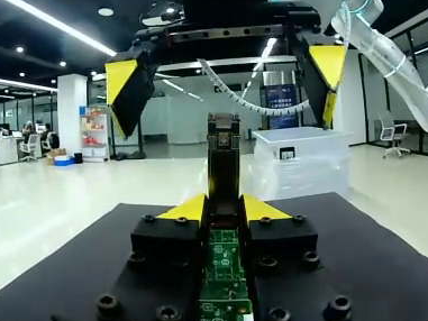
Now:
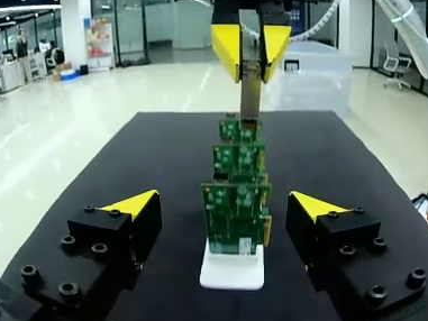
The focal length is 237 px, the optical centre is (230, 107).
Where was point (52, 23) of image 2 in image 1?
[49, 105]
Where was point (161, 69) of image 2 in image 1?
[156, 163]
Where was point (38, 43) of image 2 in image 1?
[34, 123]
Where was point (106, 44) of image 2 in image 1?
[100, 134]
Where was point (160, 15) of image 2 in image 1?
[154, 108]
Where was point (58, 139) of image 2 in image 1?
[48, 223]
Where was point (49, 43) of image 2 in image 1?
[45, 125]
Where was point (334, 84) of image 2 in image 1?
[332, 166]
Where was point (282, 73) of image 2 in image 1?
[277, 162]
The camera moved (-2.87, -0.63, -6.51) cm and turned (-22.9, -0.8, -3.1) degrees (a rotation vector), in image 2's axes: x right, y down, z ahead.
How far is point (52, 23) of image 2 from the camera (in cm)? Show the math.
In image 1: (49, 105)
Lens distortion: too large to triangulate
Estimated depth ≈ 502.6 cm
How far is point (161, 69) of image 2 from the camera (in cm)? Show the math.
In image 1: (156, 163)
Lens distortion: too large to triangulate
Estimated depth ≈ 556.0 cm
